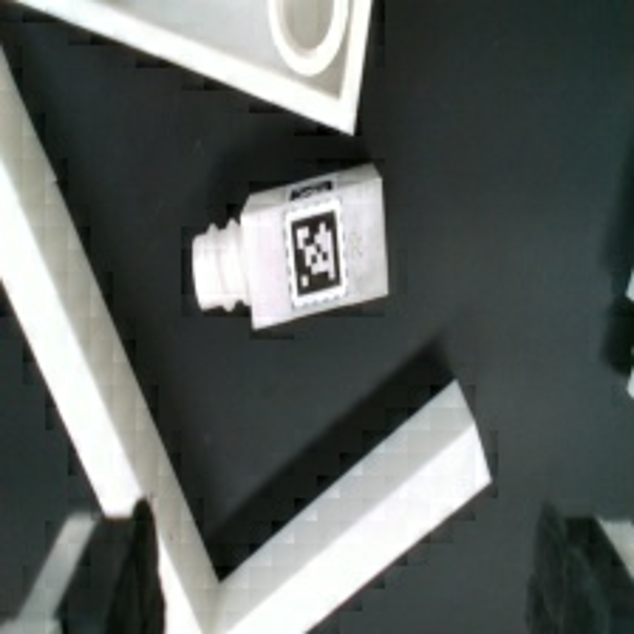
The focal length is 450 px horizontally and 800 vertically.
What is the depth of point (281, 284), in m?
0.200
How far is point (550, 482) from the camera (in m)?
0.256
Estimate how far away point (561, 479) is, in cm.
25.6
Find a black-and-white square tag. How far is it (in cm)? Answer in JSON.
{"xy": [315, 253], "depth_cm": 19.8}
